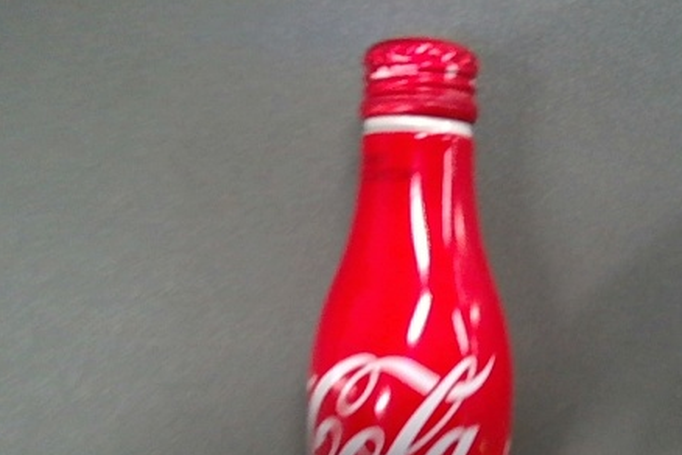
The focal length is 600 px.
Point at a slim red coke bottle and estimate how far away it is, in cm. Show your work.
Position in the image: (413, 404)
Edges: (312, 359), (509, 359)
Span in pixels = 509 - 312 = 197 px
True span ≈ 4.5 cm
Depth = focal length · true span / span in pixels = 600 · 4.5 / 197 = 13.7 cm
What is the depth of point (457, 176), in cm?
13.3
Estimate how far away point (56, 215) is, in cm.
16.8
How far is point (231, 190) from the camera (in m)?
0.169
